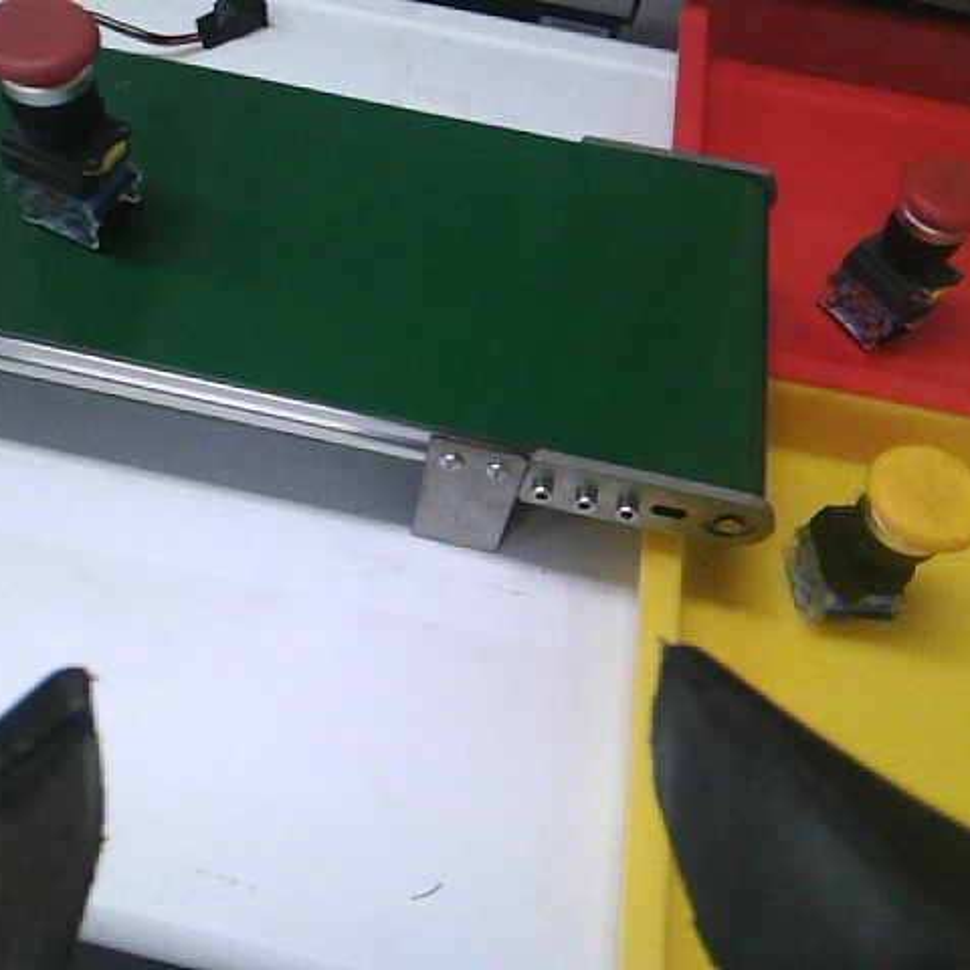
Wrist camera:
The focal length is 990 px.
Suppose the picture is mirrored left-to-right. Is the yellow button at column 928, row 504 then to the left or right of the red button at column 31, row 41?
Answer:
left
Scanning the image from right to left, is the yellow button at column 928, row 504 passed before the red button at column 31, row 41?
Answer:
yes
